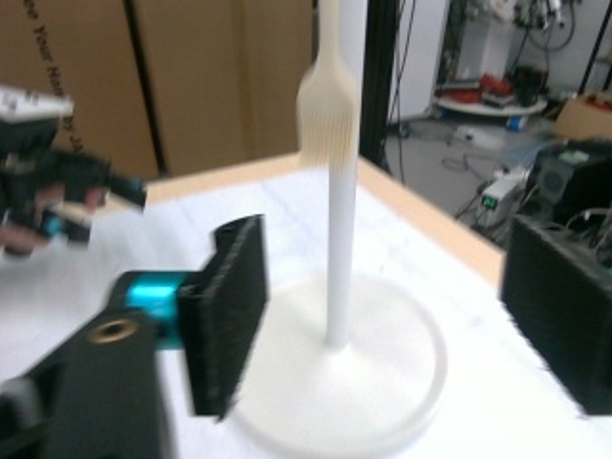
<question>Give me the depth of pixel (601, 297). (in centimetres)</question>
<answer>6.5</answer>
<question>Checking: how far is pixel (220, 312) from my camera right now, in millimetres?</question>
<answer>74</answer>
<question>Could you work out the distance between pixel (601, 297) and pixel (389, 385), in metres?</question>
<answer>0.304</answer>
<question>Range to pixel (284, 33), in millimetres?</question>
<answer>1870</answer>
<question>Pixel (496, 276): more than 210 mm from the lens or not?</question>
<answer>Yes.</answer>
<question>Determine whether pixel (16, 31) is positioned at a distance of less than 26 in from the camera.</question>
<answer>No.</answer>
